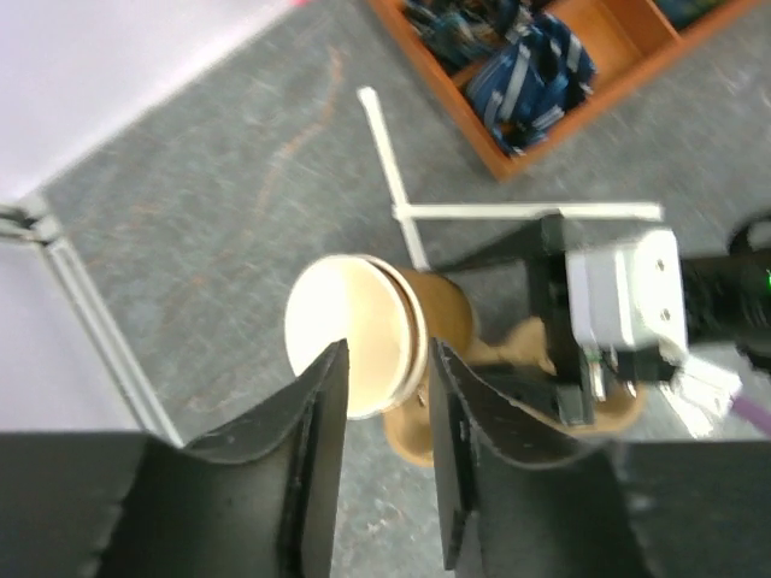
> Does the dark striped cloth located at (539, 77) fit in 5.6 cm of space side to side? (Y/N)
N
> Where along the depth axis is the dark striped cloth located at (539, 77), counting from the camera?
Roughly 36.9 cm from the viewpoint.
